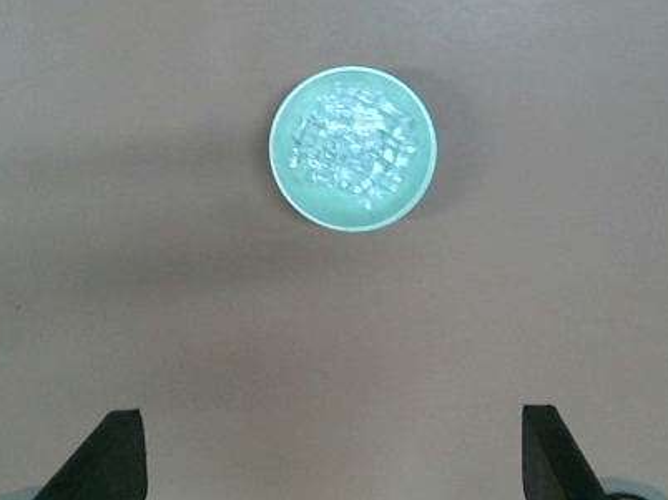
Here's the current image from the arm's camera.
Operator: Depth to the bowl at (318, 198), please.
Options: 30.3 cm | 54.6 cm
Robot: 54.6 cm
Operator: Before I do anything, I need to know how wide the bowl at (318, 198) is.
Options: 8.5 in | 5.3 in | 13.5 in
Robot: 5.3 in
